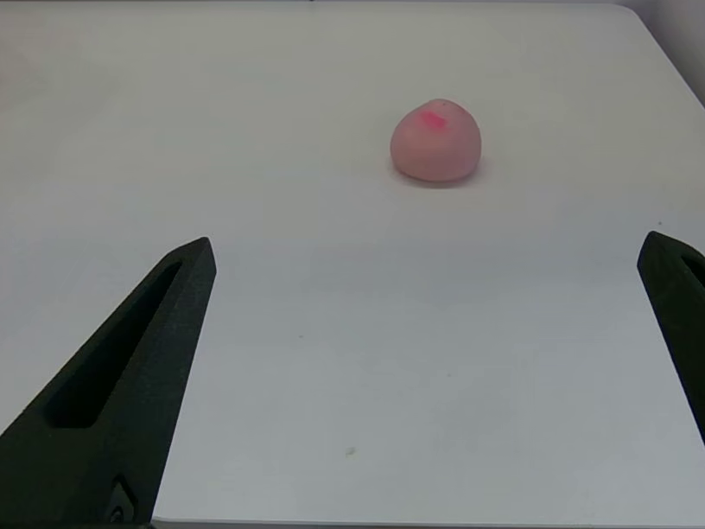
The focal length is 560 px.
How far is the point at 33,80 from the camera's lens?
51.7 cm

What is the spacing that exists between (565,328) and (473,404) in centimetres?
7.3

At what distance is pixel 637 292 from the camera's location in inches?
12.46

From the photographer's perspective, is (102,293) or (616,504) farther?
(102,293)

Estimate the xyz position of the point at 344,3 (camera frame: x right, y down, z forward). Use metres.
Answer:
(-0.008, -0.288, 0.621)

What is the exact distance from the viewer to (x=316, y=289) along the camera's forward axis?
326 millimetres

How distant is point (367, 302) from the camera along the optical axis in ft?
1.041

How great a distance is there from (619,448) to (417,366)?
0.102m

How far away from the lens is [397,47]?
54.4 centimetres

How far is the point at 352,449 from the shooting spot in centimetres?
25.7

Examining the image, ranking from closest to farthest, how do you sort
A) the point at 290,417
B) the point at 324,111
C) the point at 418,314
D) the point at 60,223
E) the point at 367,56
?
the point at 290,417 → the point at 418,314 → the point at 60,223 → the point at 324,111 → the point at 367,56

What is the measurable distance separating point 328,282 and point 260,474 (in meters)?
0.119

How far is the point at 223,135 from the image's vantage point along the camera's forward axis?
444 millimetres

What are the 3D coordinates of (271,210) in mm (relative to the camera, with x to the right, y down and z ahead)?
(-54, -36, 378)

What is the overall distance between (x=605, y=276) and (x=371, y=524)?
0.652 ft

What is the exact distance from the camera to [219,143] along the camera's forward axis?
0.436m

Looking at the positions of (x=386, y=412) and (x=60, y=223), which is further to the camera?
(x=60, y=223)

